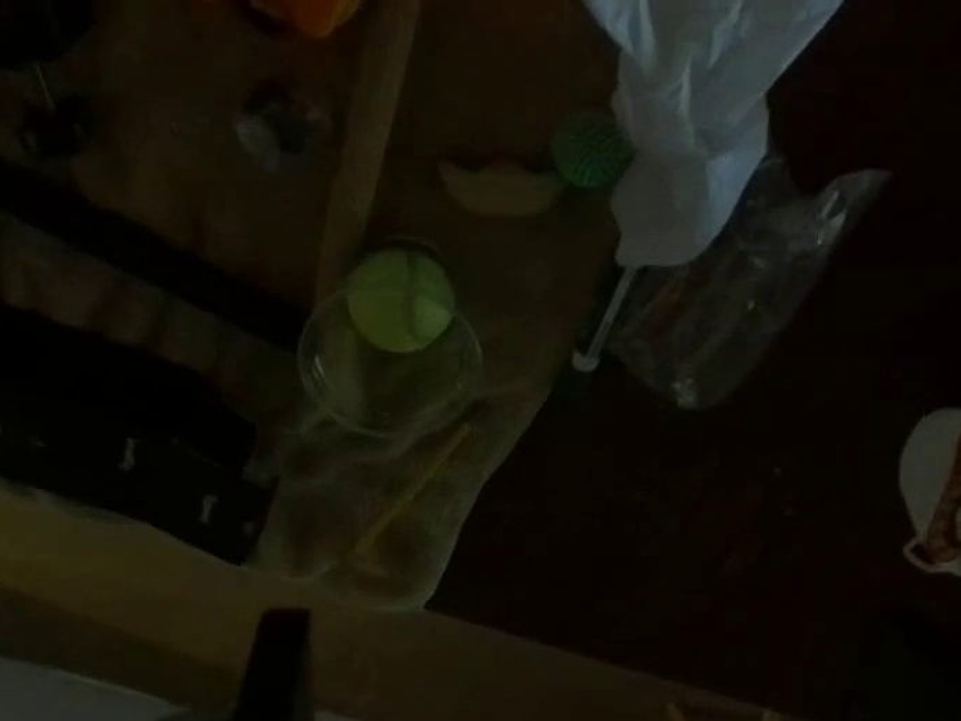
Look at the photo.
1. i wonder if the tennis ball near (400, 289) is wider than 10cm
no
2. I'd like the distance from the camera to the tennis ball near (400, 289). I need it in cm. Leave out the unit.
55.1
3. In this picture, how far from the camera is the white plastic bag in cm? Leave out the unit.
46.4
